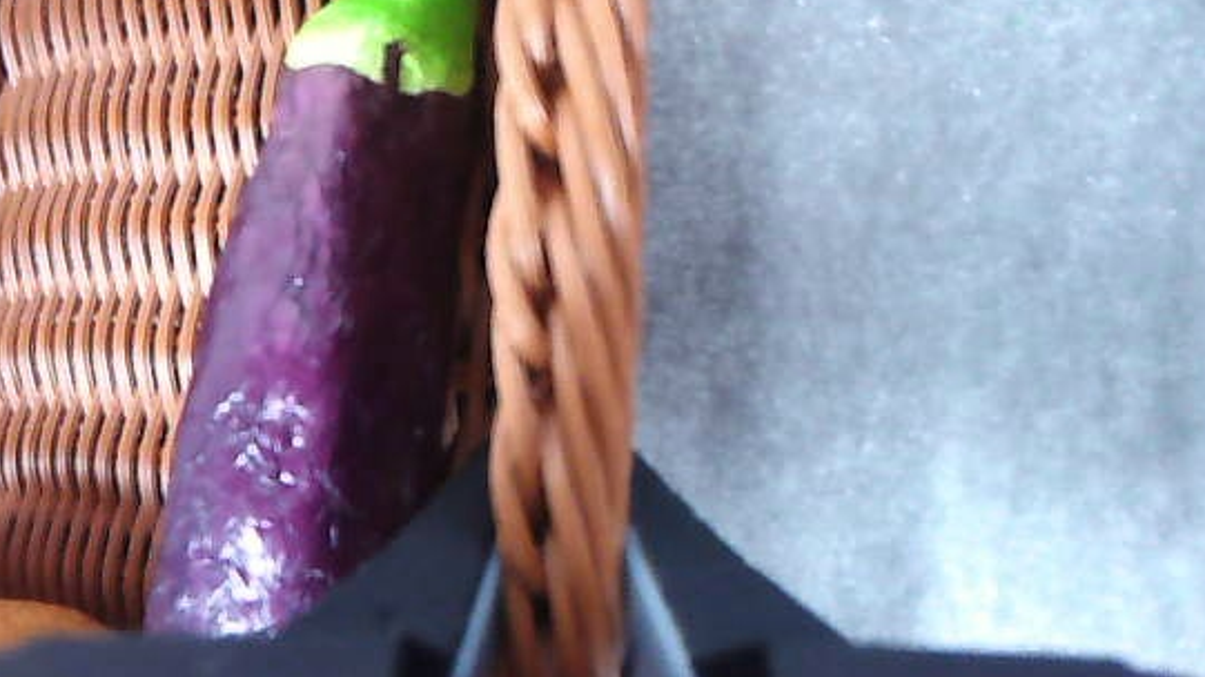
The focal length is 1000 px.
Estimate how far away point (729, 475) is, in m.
0.157
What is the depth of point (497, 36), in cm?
9.7
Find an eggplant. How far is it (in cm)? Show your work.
Location: (312, 417)
Opposite edges: (224, 249), (454, 289)
Size in pixels = sqrt((454 - 224)^2 + (289 - 249)^2) = 233 px
Physical size: about 3.2 cm
Distance = focal length * physical size / size in pixels = 1000 * 3.2 / 233 = 13.7 cm
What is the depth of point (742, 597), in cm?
8.7
